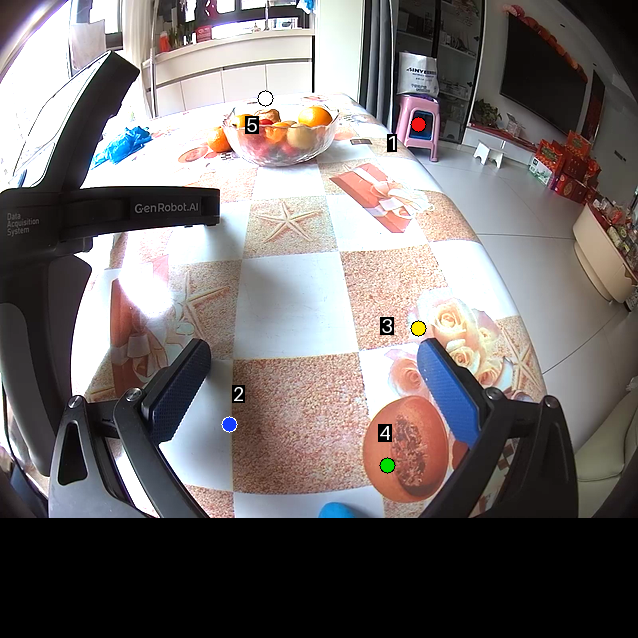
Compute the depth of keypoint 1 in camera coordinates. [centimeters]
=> 133.1 centimeters
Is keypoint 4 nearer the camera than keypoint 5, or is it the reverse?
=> keypoint 4
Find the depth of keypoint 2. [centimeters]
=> 9.0 centimeters
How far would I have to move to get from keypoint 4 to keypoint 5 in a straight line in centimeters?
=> 68.6 centimeters
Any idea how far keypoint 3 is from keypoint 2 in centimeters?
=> 10.5 centimeters
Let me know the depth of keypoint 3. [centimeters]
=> 11.9 centimeters
